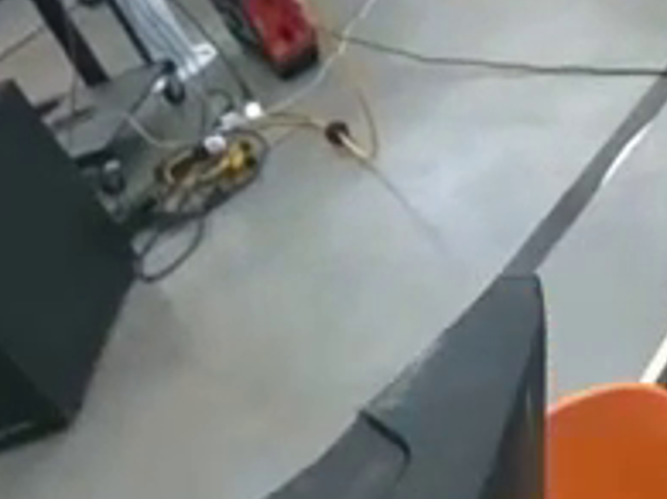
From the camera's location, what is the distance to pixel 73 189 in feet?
8.921

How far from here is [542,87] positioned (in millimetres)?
2656

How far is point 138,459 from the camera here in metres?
2.254

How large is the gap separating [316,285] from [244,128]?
88.0 centimetres

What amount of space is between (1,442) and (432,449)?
2532 millimetres

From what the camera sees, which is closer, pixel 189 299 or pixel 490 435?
pixel 490 435

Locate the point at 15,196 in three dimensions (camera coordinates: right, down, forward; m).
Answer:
(-0.665, -0.121, 2.499)

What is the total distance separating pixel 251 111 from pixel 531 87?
3.005 feet

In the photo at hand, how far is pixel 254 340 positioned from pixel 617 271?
0.790 metres

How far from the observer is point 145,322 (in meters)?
2.666

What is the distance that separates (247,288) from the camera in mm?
2561

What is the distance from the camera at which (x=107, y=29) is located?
3969 millimetres

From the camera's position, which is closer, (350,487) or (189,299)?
(350,487)

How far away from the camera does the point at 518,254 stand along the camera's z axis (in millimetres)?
2176

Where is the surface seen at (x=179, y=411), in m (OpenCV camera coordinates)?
(-0.292, 0.315, 2.310)

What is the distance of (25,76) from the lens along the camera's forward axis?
405.0cm

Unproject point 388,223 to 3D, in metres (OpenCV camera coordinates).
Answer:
(0.129, -0.060, 2.507)

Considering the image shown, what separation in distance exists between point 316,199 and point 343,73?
2.113ft

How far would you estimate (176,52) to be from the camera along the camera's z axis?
11.761ft

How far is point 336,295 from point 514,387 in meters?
2.301
